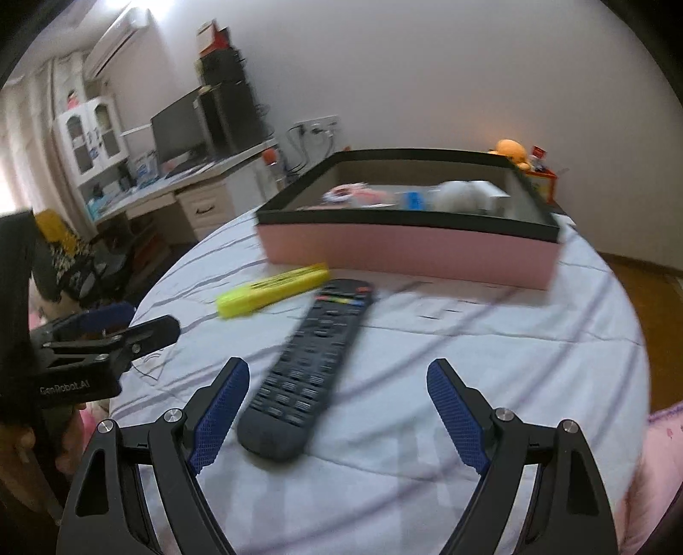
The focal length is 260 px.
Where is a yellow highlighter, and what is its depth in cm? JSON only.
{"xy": [273, 290], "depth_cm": 21.7}
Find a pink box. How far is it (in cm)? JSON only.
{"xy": [405, 252], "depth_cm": 20.8}
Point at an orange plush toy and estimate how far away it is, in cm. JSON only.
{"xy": [512, 151], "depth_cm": 81.0}
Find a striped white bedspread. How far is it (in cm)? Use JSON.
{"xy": [491, 363], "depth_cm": 14.0}
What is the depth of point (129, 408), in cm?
15.1
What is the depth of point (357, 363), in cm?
16.3
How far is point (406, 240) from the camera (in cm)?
20.2
